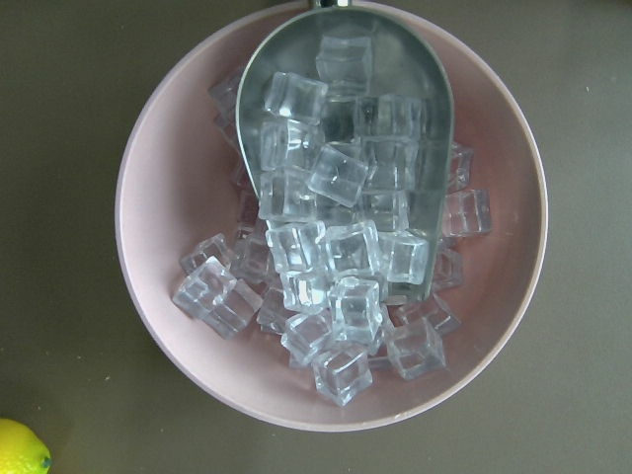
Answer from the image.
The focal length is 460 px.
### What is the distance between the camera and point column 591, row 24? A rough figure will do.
Maybe 301 mm.

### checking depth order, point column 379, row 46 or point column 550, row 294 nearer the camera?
Point column 379, row 46 sits closer.

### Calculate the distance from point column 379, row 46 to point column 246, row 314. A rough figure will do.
I get 155 mm.

